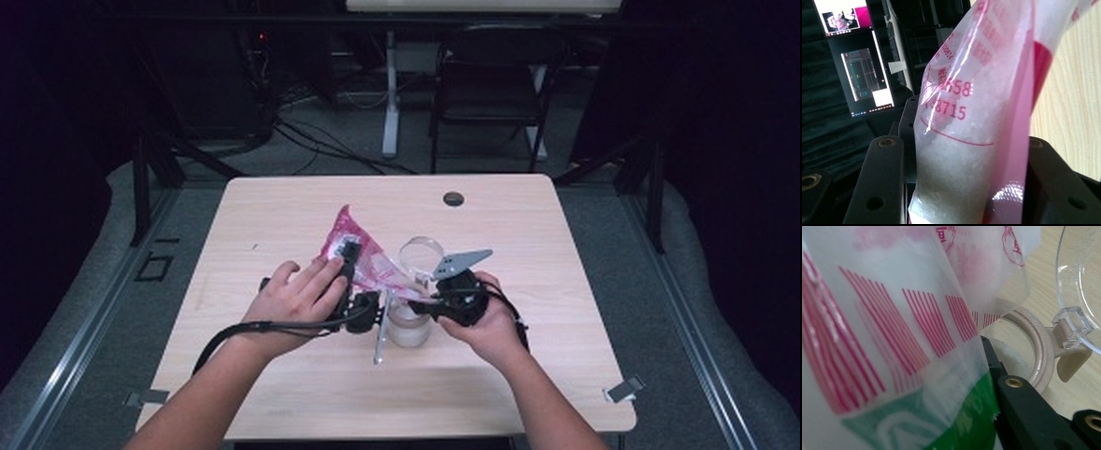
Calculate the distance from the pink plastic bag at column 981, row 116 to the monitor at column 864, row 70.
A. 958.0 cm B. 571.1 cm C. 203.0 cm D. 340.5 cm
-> C
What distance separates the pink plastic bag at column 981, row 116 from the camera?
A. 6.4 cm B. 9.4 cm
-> A
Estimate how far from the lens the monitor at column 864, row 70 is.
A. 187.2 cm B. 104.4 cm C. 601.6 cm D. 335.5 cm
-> A
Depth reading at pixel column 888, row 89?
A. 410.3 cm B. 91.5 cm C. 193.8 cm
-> C
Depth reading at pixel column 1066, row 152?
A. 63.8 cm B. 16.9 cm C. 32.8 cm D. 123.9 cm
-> C
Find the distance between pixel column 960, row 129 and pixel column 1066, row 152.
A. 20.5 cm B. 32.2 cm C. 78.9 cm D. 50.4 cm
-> B
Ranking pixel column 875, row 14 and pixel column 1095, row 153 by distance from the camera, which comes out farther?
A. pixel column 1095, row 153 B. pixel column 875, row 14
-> B
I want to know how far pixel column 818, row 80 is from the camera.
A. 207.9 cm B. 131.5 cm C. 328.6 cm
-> A
